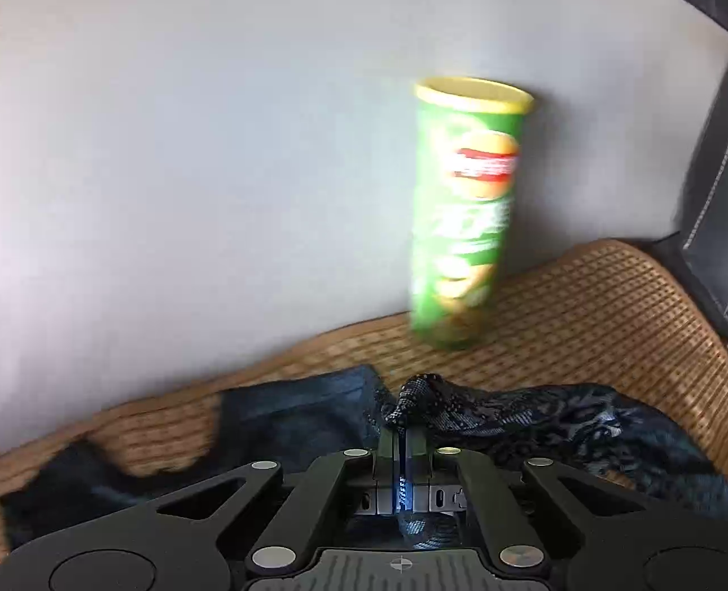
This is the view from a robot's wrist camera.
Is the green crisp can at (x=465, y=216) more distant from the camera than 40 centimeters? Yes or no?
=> No
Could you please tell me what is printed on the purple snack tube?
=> The snack tube is actually green, and it shows a red and yellow logo with pictures of chips below it.
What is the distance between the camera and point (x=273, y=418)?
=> Approximately 29.4 centimeters
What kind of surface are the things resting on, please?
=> They are resting on a brown woven mat with a curved, bordered edge.
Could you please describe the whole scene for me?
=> A gripper is holding a piece of dark, patterned fabric between its jaws, with more dark cloth lying to the left. Behind it, a green snack tube with a yellow top stands near a pale, plain surface. The cloth and tube rest on a brown woven mat.
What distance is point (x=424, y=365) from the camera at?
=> Approximately 33.0 centimeters
